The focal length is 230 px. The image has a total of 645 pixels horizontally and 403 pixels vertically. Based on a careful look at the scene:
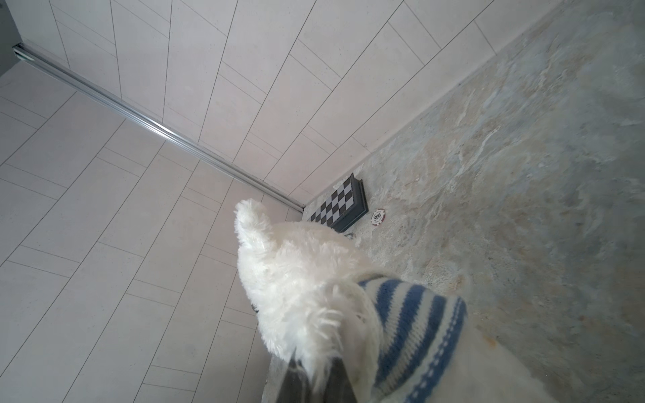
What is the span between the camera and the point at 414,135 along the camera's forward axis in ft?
1.760

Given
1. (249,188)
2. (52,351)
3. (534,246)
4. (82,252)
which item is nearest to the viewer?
(534,246)

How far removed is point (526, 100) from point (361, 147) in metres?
0.391

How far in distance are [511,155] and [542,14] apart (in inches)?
10.49

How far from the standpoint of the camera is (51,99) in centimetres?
65.8

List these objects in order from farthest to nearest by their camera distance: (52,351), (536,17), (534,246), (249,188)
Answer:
(249,188), (52,351), (536,17), (534,246)

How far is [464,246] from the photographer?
336mm

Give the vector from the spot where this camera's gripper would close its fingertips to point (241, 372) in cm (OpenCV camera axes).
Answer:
(-20.9, 38.7, 58.9)

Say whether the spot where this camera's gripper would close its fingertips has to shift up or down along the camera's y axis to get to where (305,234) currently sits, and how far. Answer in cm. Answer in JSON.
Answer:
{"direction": "up", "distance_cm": 3.7}

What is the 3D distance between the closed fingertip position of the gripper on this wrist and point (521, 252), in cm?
31.7

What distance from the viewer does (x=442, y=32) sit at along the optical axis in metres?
0.444

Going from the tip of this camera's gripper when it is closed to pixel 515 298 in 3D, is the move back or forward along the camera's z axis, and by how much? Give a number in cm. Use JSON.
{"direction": "forward", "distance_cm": 16.9}

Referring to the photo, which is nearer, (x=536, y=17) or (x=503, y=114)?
(x=503, y=114)

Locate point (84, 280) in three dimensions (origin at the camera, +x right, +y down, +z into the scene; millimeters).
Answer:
(-577, 148, 574)

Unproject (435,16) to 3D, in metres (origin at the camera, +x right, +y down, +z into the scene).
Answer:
(0.236, -0.355, 0.428)

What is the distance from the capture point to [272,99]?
24.62 inches

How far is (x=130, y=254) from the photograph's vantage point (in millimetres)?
640

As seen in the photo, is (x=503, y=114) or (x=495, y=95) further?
(x=495, y=95)

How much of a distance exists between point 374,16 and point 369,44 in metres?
0.045

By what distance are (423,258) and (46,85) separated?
109.1cm

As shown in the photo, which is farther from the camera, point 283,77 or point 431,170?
point 283,77

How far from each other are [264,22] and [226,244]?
1.969ft

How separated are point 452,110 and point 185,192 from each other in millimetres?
792

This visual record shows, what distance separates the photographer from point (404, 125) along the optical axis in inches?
23.64

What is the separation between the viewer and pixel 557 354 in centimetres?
22.0

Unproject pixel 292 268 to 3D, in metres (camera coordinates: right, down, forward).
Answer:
(-0.013, 0.035, 0.164)

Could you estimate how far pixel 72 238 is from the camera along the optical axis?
590mm
